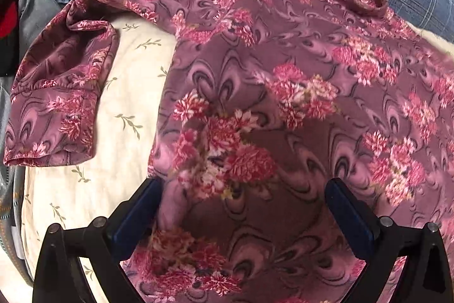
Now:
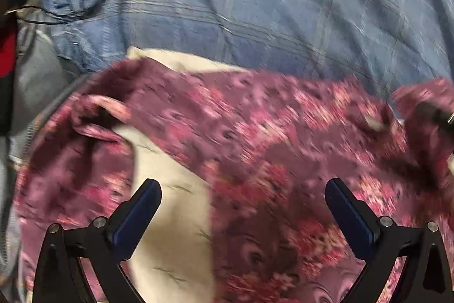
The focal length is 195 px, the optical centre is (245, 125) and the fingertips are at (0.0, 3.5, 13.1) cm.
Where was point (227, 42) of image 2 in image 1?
out of view
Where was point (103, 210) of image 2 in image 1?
[84, 75]
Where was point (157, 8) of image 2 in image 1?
out of view
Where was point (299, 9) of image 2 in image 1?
out of view
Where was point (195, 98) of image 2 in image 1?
out of view
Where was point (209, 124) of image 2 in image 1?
[188, 1]
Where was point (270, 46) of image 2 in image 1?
out of view
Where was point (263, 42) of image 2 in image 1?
out of view
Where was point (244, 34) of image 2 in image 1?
out of view
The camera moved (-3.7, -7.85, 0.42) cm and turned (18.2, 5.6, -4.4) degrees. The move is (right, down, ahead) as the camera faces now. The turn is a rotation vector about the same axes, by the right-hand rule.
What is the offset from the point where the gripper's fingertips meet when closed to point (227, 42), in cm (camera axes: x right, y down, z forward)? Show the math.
Same point in image 1: out of view, so can't triangulate
Depth by eye ≈ 24.8 cm
Right of the camera ≈ -2.4 cm
Down from the camera ≈ -11.2 cm
From the fingertips = (right, down, depth) − fingertips = (-2.4, -11.2, 24.8) − (0.0, 3.5, 13.1) = (-2.4, -14.7, 11.7) cm
Between the fingers? no
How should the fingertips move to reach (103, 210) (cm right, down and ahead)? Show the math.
Same point in image 1: (84, 75)
Lens distortion: too large to triangulate
Depth by eye ≈ 11.1 cm
Right of the camera ≈ -11.1 cm
Down from the camera ≈ 6.7 cm
From the fingertips = (right, down, depth) − fingertips = (-11.1, 6.7, 11.1) − (0.0, 3.5, 13.1) = (-11.1, 3.2, -2.0) cm
Between the fingers? no
